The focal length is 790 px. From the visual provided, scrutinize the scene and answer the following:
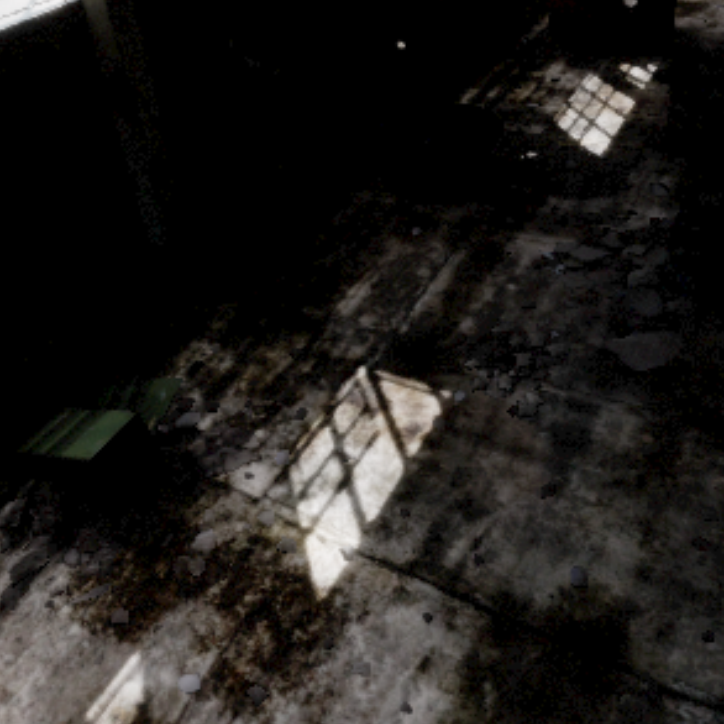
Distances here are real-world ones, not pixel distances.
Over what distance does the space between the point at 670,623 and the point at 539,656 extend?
113cm

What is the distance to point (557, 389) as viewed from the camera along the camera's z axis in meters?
9.32

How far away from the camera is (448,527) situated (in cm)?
810

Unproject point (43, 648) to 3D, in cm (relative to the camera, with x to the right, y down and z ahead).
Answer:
(-285, 244, 757)

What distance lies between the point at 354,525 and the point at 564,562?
197 cm

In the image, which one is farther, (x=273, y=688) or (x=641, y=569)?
(x=641, y=569)

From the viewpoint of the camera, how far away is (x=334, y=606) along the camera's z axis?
7610mm

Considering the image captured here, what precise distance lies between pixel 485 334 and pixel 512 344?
0.43 metres

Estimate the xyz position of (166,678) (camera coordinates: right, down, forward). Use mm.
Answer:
(-1663, 2558, 7271)

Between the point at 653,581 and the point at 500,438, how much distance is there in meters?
2.03

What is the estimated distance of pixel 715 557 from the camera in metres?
7.62

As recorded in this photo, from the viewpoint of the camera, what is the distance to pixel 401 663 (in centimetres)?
718

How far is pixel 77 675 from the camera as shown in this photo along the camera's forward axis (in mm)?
7356

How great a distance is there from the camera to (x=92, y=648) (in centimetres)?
753

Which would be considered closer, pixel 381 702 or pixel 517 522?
pixel 381 702

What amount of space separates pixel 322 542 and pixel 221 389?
2.60m

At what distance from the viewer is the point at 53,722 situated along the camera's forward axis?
23.2ft

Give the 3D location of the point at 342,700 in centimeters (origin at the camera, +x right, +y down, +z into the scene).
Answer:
(-18, 260, 700)

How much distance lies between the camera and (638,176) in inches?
499

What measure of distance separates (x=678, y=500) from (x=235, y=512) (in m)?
4.32
